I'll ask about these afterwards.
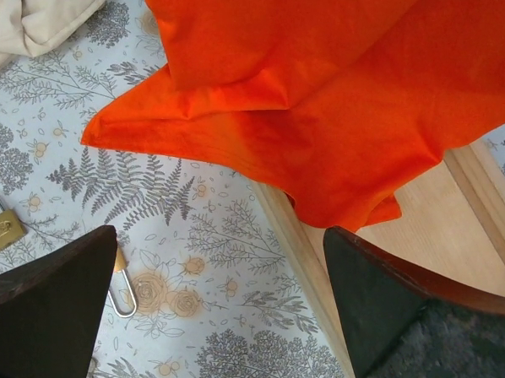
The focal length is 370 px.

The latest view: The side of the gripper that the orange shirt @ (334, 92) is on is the right.
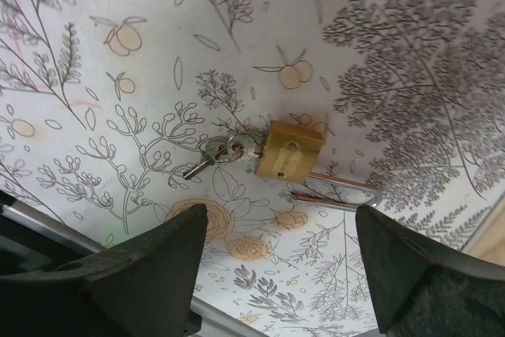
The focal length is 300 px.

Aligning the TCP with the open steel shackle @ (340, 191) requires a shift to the right.
